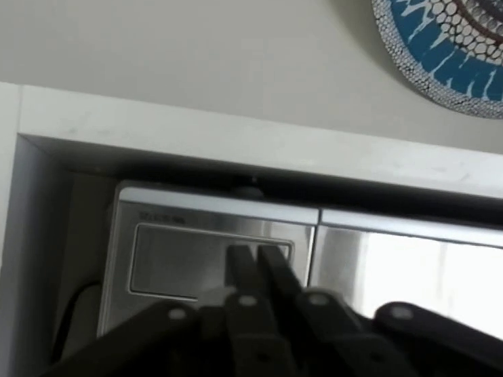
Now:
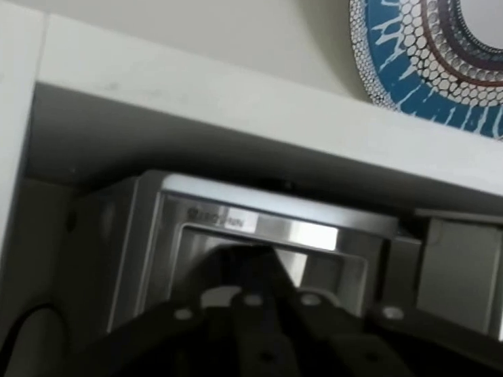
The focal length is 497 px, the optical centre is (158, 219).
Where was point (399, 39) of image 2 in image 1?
[427, 8]
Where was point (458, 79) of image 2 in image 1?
[496, 41]
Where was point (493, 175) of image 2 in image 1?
[399, 169]
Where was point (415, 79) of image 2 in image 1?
[447, 46]
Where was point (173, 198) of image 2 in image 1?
[128, 205]
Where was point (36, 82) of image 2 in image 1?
[18, 134]
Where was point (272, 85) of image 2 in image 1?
[193, 117]
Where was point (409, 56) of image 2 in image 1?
[439, 24]
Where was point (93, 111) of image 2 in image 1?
[68, 145]
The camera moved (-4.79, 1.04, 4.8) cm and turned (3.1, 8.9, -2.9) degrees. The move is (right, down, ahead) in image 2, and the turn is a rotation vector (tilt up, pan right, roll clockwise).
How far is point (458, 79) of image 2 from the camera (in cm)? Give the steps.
Match in image 1: (496, 41)
Lens distortion: small
With the camera's turn undone = (496, 41) rotated by (-3.1, -8.9, 2.9) degrees = (396, 98)
Shift in x = 396 - 458 = -62 px
Pixels from centre = 396 - 158 = 238 px
Depth = (focal length * move right - pixels from centre * move ahead) / shift = (497 * (-4.79) - 238 * 4.8) / (-62) = (-2380.63 - 1142.4) / (-62) = -3523.03 / (-62) = 56.8 cm
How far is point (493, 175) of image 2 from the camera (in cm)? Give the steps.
Match in image 1: (399, 169)
Lens distortion: small
With the camera's turn undone = (399, 169) rotated by (-3.1, -8.9, 2.9) degrees = (310, 208)
Shift in x = 310 - 493 = -183 px
Pixels from centre = 310 - 158 = 152 px
Depth = (focal length * move right - pixels from centre * move ahead) / shift = (497 * (-4.79) - 152 * 4.8) / (-183) = (-2380.63 - 729.6) / (-183) = -3110.23 / (-183) = 17.0 cm
